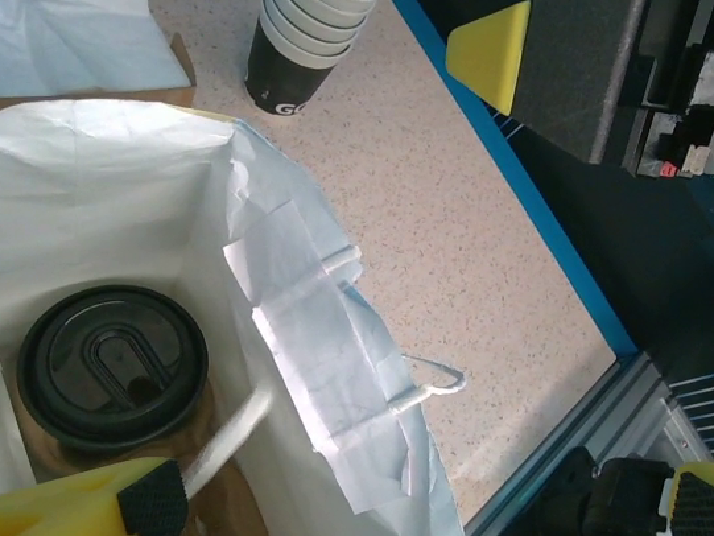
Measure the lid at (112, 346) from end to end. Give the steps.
Real size ≈ 8.5 cm
Edge pixels: (112, 287), (112, 449)
Size in the image = 449 - 287 = 162 px
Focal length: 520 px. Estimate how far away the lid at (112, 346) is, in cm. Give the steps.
Distance = focal length · real size / size in the image = 520 · 8.5 / 162 = 27.3 cm
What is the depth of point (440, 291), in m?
0.573
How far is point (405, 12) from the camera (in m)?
0.739
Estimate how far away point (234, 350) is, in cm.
29.7
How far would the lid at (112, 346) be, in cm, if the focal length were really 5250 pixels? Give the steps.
Distance = focal length · real size / size in the image = 5250 · 8.5 / 162 = 275.5 cm
